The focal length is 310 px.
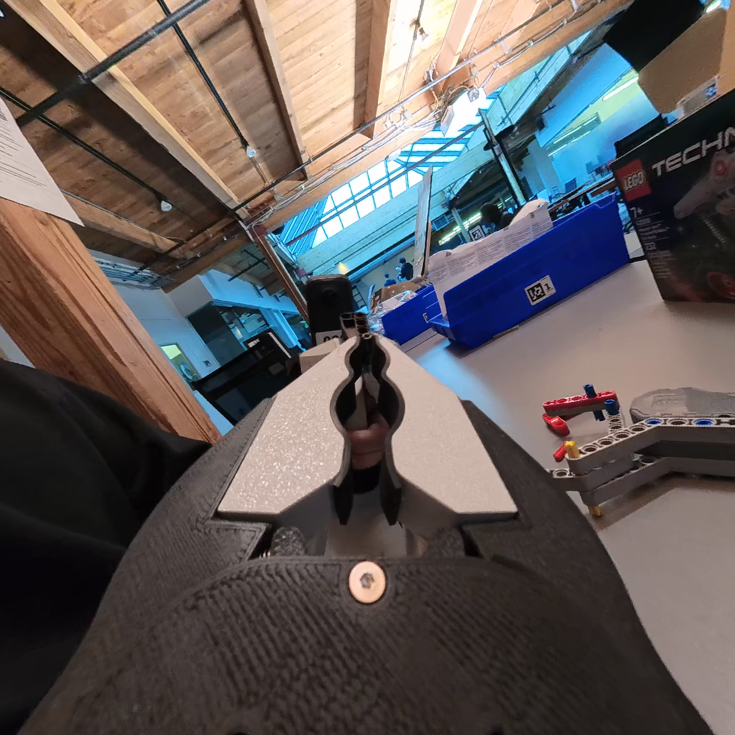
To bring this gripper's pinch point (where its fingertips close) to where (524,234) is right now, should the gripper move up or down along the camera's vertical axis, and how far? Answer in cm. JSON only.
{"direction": "up", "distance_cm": 23.7}

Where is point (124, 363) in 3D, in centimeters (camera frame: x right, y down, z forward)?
(-57.3, -1.0, 72.6)

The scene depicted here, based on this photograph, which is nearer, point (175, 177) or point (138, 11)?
point (138, 11)

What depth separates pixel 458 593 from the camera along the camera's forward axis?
0.05 meters

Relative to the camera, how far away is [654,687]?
42mm

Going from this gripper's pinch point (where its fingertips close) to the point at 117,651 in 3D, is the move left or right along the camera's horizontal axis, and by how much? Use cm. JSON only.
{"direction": "left", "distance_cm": 3.7}

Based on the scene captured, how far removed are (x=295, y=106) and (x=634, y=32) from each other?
370.4 cm

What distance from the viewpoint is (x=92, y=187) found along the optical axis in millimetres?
3281

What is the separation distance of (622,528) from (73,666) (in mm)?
184

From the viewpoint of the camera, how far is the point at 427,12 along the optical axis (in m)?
3.63

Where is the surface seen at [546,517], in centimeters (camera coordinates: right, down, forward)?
(3.7, 3.1, 6.3)

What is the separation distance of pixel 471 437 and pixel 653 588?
10.5cm

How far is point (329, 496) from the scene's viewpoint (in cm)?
7.0

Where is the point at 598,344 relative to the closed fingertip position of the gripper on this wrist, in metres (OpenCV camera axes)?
(0.222, -0.007, 0.143)

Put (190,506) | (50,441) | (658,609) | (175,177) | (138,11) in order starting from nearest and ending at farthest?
1. (190,506)
2. (658,609)
3. (50,441)
4. (138,11)
5. (175,177)

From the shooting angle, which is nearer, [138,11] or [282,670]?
[282,670]

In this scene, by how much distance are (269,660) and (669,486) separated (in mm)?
184

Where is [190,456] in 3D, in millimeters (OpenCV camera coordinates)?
(-222, 111, 386)

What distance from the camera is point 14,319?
0.69 metres

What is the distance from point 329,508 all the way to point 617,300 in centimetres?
43.5

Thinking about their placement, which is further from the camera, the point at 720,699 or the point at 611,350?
the point at 611,350

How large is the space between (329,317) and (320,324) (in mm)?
11

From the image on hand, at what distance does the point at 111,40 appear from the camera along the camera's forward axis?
7.333 ft

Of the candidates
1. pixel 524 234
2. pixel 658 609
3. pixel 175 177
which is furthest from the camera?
pixel 175 177

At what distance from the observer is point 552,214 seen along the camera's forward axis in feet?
12.12

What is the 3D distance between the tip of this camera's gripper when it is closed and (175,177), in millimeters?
4931

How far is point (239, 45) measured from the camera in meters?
2.77
